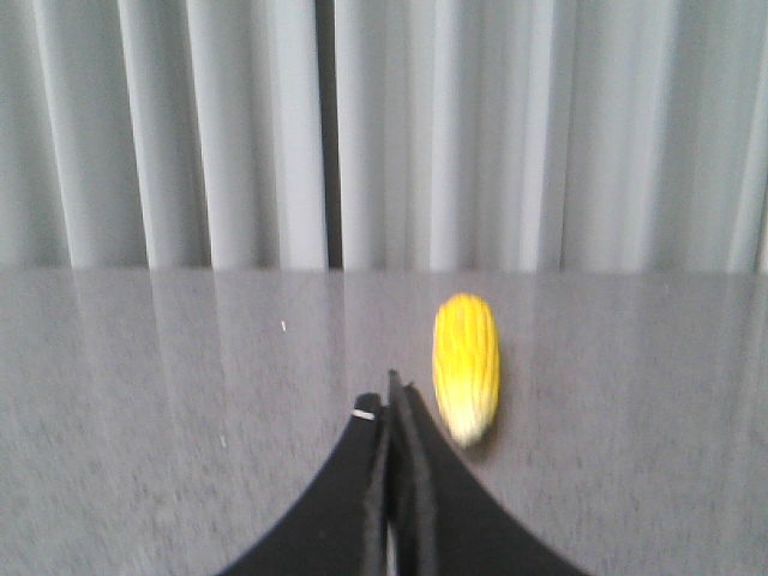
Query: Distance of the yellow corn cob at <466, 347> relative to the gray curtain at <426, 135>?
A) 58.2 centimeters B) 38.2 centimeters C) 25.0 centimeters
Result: B
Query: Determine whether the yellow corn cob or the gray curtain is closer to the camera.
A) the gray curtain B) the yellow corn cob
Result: B
